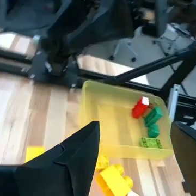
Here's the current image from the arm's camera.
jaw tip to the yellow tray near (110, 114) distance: 40.7cm
